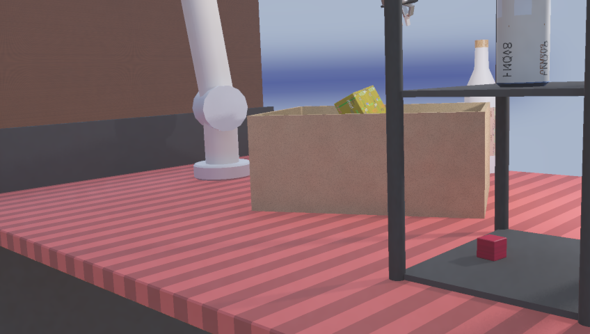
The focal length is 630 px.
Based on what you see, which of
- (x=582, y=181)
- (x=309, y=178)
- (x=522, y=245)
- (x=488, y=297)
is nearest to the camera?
(x=582, y=181)

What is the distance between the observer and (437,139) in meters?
1.004

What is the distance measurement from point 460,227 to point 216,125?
0.698m

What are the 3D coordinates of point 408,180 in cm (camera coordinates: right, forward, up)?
(18.6, 102.9, -2.2)

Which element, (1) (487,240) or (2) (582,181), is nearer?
(2) (582,181)

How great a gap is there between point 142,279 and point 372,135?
18.03 inches

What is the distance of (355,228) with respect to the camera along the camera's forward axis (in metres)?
0.968

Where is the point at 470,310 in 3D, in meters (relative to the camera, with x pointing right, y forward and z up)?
(0.173, 0.620, -0.142)

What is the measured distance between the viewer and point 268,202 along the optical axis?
111.4cm

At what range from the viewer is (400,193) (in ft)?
2.305

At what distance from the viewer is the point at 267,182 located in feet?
3.639

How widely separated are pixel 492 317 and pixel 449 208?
0.425m

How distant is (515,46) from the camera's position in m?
0.645

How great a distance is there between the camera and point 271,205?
1113 millimetres

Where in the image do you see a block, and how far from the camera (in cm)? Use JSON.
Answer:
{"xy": [491, 247], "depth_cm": 75.2}

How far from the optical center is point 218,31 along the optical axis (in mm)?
1461

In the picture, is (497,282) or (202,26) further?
(202,26)

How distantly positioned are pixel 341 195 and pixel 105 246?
39.2 cm
